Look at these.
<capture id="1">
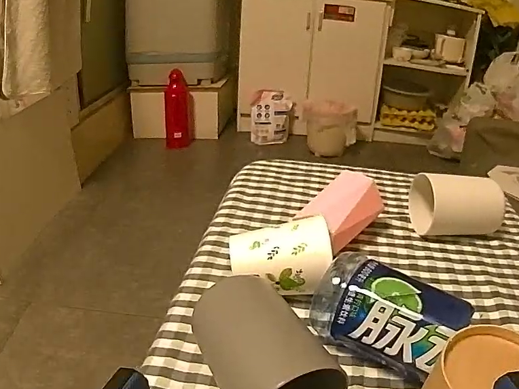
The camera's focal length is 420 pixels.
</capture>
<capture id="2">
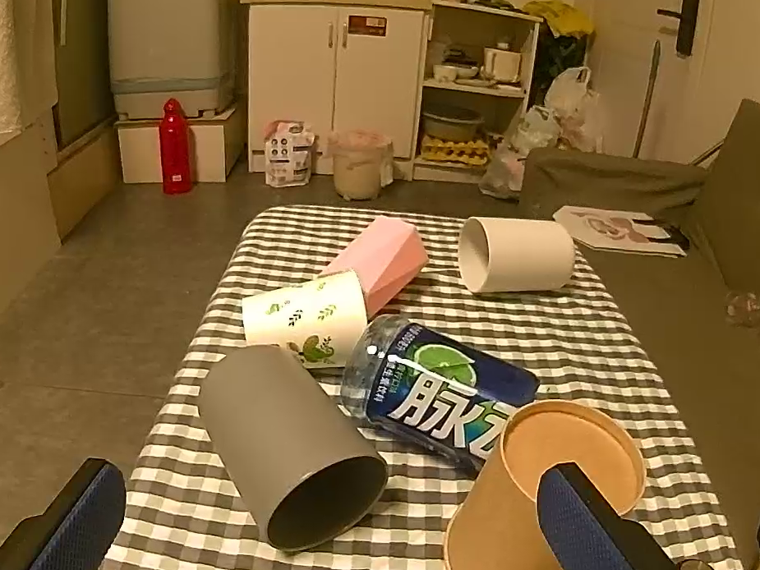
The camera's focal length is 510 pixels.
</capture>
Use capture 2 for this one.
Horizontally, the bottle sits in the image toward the left.
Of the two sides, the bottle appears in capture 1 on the right.
